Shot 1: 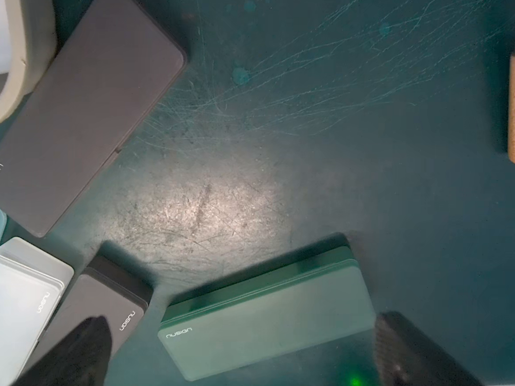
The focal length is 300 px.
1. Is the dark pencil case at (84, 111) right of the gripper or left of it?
Confirmed: left.
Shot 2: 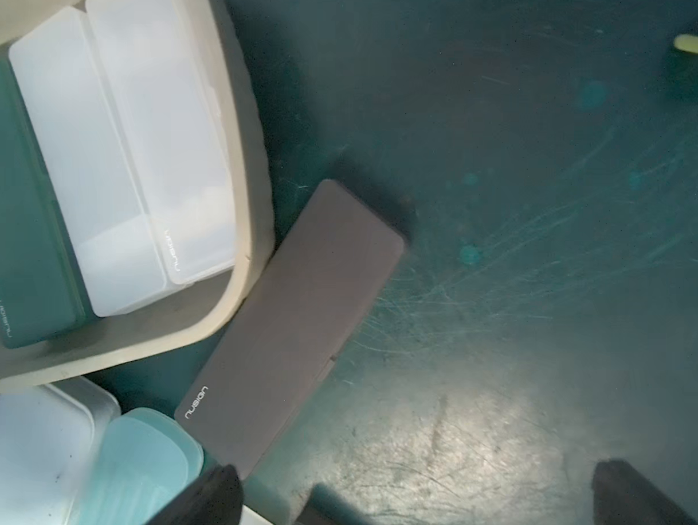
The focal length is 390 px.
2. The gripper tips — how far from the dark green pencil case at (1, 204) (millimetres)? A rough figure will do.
The dark green pencil case at (1, 204) is 367 mm away.
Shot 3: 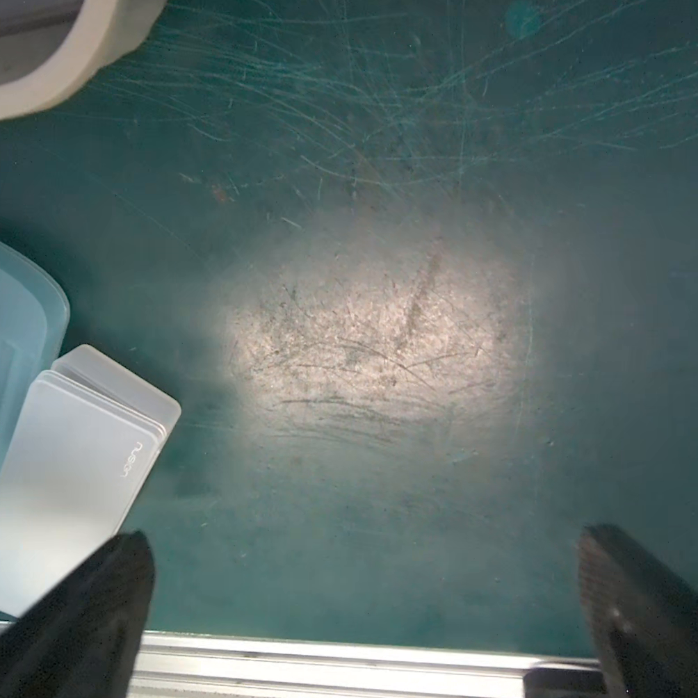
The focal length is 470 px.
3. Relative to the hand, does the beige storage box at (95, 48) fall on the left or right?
I'd say left.
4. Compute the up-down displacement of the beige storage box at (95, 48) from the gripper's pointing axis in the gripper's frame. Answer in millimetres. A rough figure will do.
Target offset 90 mm up.
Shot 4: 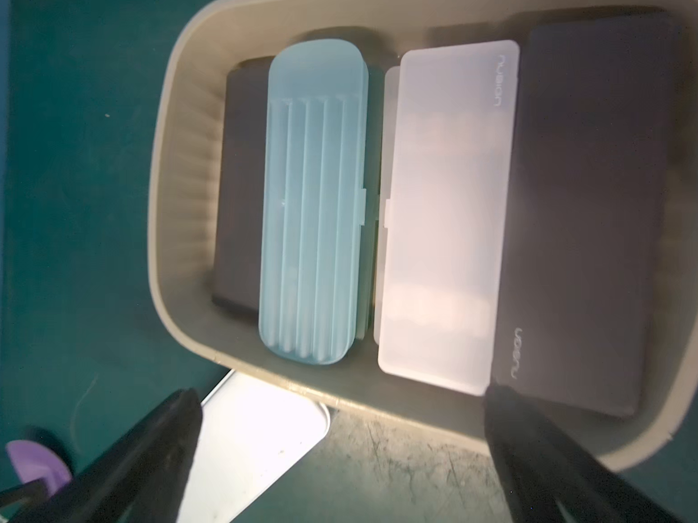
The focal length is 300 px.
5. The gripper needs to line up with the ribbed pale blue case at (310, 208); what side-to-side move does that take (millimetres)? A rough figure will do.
For the ribbed pale blue case at (310, 208): 20 mm to the left.
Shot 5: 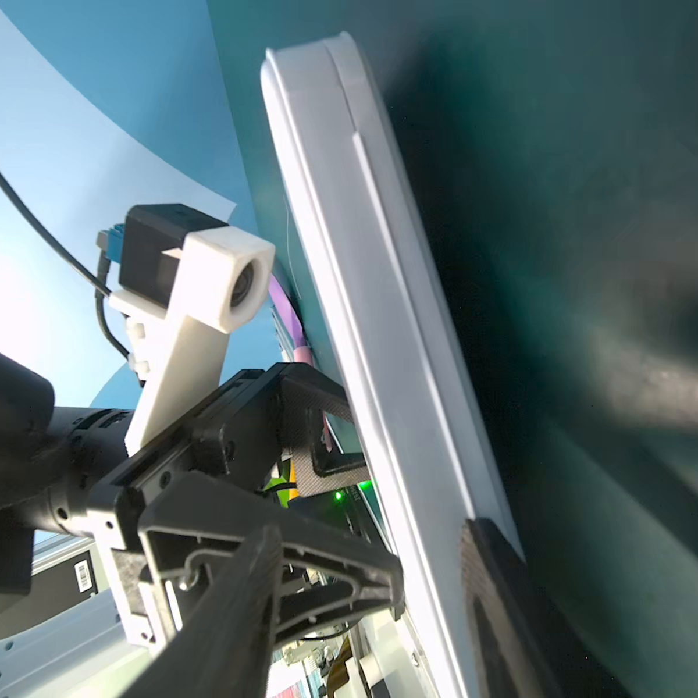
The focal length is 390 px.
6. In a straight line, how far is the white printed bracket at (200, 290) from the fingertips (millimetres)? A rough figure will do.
96 mm from the fingertips.
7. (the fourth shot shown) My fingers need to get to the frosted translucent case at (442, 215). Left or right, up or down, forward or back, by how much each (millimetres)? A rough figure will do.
Estimate: 73 mm to the right, 9 mm up and 135 mm forward.
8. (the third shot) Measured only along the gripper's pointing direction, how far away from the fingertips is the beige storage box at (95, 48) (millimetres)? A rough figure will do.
It's 92 mm.
